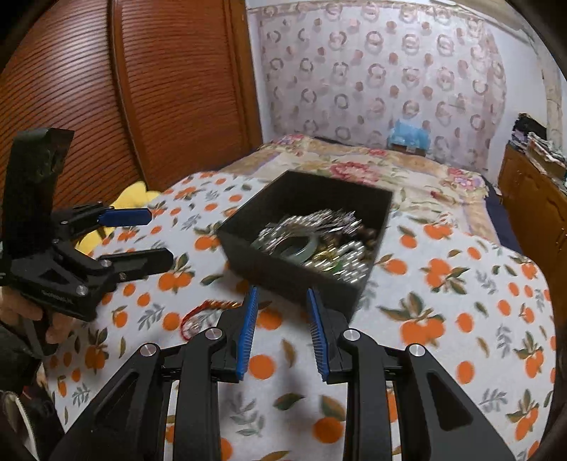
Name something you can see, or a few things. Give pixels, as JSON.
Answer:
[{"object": "red cord bracelet", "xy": [198, 316]}]

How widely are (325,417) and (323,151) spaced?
1321 millimetres

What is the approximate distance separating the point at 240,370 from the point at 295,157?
4.062ft

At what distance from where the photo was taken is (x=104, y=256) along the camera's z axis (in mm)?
103

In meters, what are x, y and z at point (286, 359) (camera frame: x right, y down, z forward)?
(0.003, 0.092, 0.149)

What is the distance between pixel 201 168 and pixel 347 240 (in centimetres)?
103.4

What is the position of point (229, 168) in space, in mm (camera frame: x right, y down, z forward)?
(-257, -347, 1010)

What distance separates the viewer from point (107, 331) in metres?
0.169

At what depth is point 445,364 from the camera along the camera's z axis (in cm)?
11.6

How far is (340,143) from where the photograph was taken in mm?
1306

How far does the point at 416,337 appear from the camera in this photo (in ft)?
0.464

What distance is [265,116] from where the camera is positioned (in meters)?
2.070

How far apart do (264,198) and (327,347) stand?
180 mm

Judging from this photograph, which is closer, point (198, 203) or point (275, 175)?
point (198, 203)

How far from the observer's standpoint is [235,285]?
0.207 meters

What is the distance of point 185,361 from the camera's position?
0.058 m

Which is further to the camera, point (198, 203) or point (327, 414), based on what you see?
point (198, 203)

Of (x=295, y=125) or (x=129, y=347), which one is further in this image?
(x=295, y=125)
